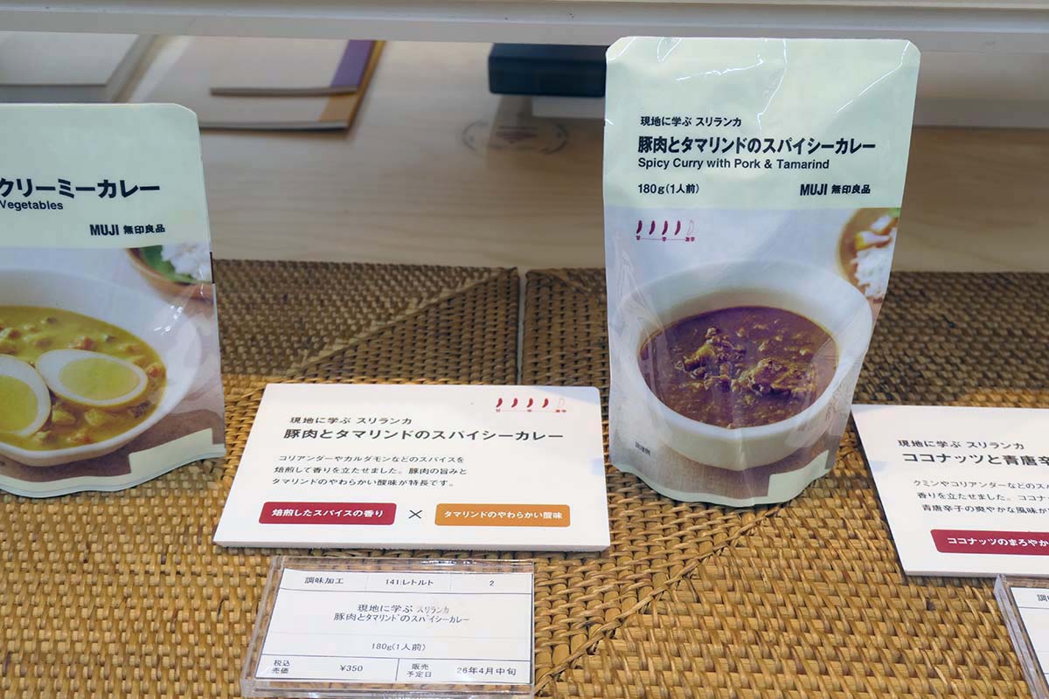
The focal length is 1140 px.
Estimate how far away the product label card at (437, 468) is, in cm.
48.4
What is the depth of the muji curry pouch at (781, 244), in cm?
43.7
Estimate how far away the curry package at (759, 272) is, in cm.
43.7
